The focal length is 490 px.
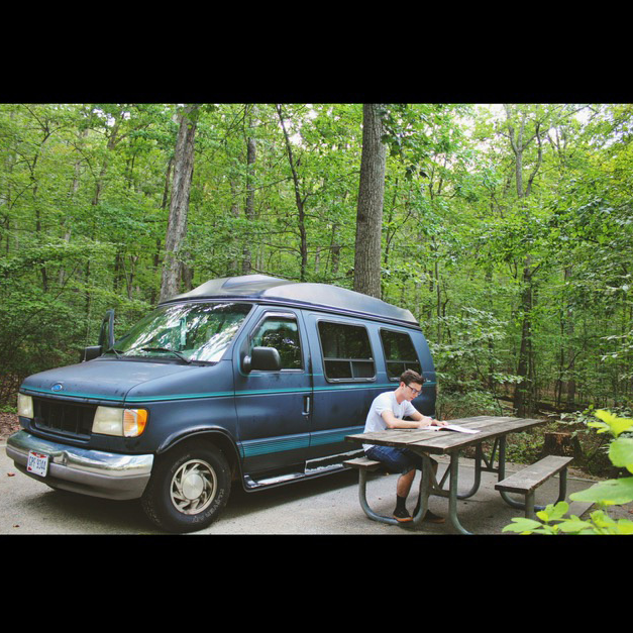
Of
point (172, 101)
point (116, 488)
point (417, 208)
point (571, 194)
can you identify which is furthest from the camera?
point (417, 208)

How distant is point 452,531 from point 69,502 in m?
3.90

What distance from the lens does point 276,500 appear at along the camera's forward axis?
18.4ft

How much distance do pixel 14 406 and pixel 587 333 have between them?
14.7 meters

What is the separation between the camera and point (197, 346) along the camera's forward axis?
5.15m

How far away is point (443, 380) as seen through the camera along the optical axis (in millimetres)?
11254

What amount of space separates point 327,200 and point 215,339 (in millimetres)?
8794

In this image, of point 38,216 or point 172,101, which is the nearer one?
point 172,101

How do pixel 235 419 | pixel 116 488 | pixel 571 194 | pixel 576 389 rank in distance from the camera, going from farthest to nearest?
1. pixel 576 389
2. pixel 571 194
3. pixel 235 419
4. pixel 116 488

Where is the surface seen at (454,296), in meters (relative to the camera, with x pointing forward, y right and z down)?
(15.10, 4.26, -0.62)

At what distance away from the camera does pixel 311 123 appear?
13763mm

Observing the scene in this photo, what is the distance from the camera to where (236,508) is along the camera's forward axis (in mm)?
5258

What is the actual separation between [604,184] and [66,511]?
30.2 feet

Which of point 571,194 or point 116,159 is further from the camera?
point 116,159

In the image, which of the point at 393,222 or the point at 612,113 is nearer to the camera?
the point at 612,113

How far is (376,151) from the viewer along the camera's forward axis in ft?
30.9

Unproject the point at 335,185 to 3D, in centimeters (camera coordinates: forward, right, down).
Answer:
(1317, 51, -352)

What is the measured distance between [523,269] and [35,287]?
14539mm

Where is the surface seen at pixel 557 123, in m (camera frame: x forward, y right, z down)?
(19.03, 9.35, -7.47)

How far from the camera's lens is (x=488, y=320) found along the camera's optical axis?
10730mm

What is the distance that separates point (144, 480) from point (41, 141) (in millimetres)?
15131

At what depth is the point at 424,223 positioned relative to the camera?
42.1ft

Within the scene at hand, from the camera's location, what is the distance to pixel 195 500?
451 centimetres
